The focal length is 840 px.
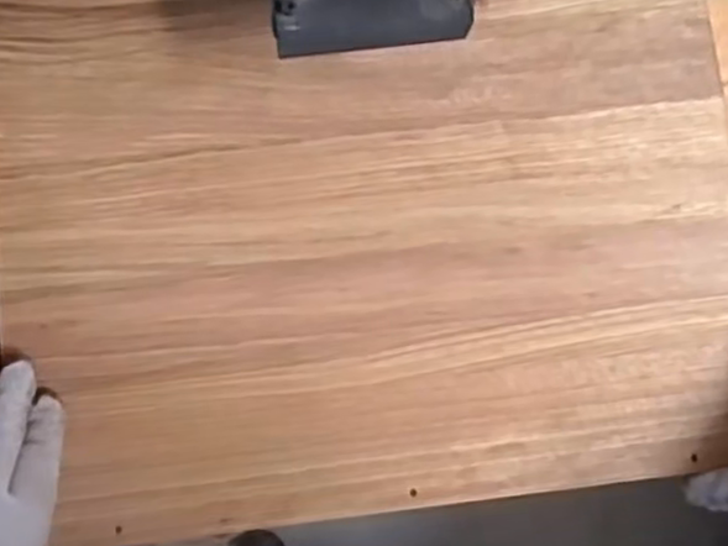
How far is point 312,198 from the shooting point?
477 mm

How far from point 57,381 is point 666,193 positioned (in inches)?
14.30

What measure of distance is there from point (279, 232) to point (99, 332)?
0.373 feet

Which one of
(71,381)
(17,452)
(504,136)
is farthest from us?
(504,136)

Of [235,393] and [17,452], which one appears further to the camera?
[235,393]

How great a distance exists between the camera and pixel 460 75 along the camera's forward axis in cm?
50.0

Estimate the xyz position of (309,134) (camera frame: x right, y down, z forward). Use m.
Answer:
(-0.032, -0.080, 0.484)

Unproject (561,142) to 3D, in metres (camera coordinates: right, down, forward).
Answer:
(0.115, -0.076, 0.501)

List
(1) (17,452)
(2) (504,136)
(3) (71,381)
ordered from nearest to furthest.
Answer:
(1) (17,452)
(3) (71,381)
(2) (504,136)

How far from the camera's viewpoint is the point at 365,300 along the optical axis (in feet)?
1.55

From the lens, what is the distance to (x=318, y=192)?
479 millimetres

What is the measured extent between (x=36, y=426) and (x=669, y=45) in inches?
16.58

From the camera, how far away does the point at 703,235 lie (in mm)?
500

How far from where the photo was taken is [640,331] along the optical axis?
1.598 feet

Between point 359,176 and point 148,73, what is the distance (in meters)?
0.14

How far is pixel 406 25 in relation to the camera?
0.42 m

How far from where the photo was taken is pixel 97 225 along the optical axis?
0.46 m

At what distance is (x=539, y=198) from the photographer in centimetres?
49.3

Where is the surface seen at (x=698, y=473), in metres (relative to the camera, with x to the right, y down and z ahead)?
(0.186, 0.113, 0.474)

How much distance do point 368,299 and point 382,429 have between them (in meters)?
0.07

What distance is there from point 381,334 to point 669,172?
0.20 metres

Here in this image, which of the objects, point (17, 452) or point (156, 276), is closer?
point (17, 452)

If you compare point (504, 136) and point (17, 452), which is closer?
point (17, 452)
